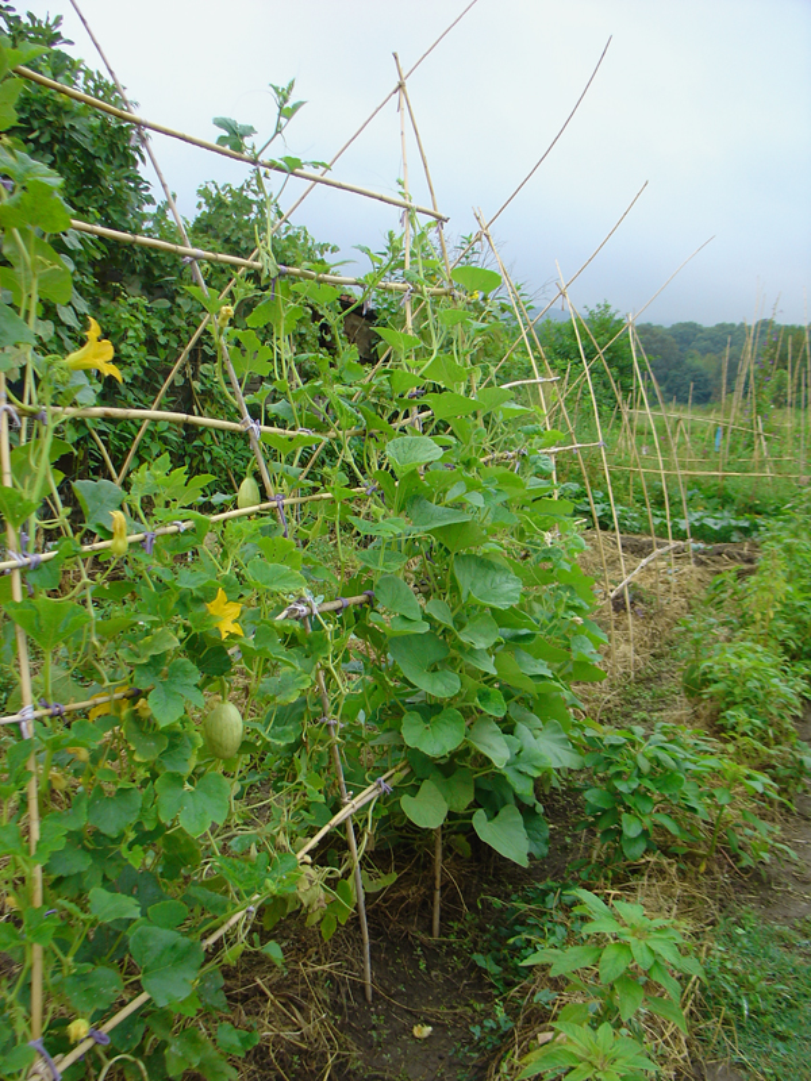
The longest visible dimension of the green shrub in field at pixel (671, 795) is 0.6 meters.
The range from the camera to the green shrub in field at pixel (671, 795) is 2.4 meters.
The estimated depth of the yellow flower at pixel (95, 354) from the camera is 1.3 meters.
